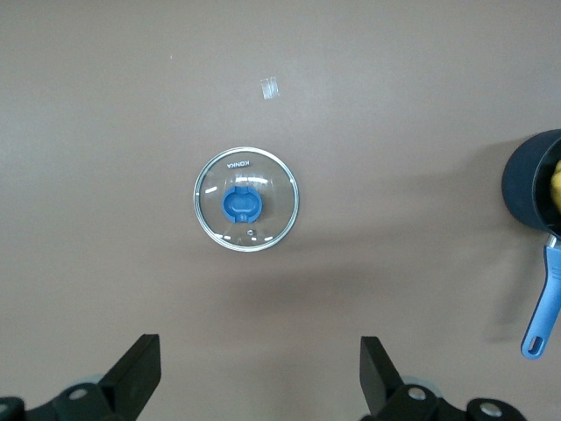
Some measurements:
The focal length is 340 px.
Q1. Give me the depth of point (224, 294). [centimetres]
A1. about 58.9 centimetres

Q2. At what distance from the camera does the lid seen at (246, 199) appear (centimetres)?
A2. about 51.0 centimetres

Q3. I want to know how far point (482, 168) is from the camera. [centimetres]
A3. about 53.4 centimetres

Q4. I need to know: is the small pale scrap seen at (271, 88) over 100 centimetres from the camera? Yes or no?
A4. no

